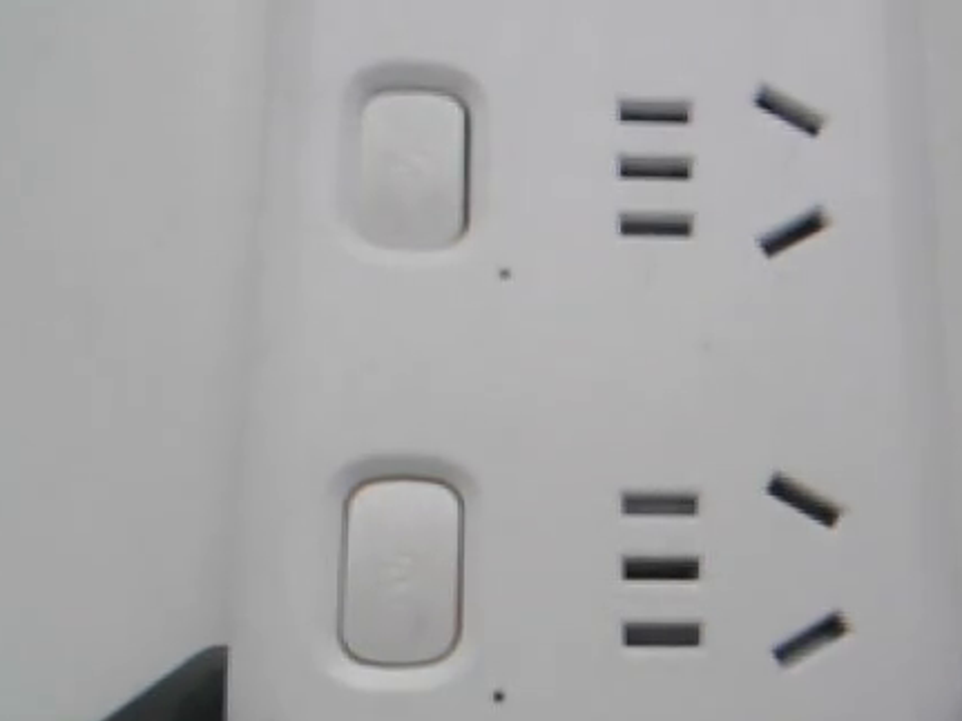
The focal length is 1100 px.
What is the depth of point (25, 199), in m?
0.13
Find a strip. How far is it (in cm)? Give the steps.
Pixel: (592, 445)
Edges: (246, 464), (931, 464)
Apparent span = 931 − 246 = 685 px
Actual span ≈ 6.1 cm
Distance from the camera = focal length × actual span / apparent span = 1100 × 6.1 / 685 = 9.8 cm
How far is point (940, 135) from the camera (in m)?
0.15
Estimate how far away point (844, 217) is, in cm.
10.5
